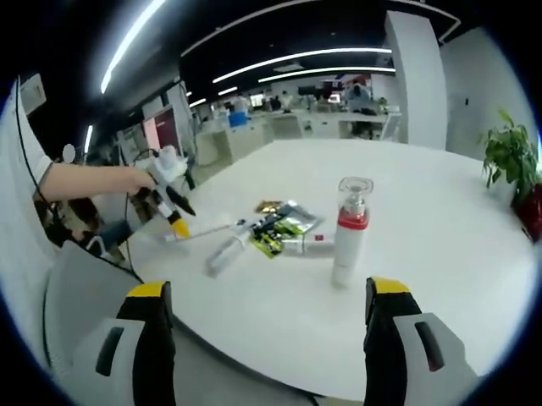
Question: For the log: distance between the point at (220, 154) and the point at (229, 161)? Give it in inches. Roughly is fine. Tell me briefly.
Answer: From the point at (220, 154) to the point at (229, 161) it is 11 inches.

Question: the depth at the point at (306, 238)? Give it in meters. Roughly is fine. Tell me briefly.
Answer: The point at (306, 238) appears at a camera distance of 0.32 meters.

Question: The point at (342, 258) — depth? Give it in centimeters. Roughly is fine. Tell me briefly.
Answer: From the viewpoint of this photo, the point at (342, 258) is 22 centimeters away.

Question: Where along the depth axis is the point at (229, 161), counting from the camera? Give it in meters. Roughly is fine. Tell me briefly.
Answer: The point at (229, 161) has a depth from the camera of 3.52 meters.

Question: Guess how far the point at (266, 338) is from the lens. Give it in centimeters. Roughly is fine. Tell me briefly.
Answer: The z-distance from the camera to the point at (266, 338) is 20 centimeters.

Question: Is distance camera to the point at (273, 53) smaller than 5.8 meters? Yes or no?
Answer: Yes.

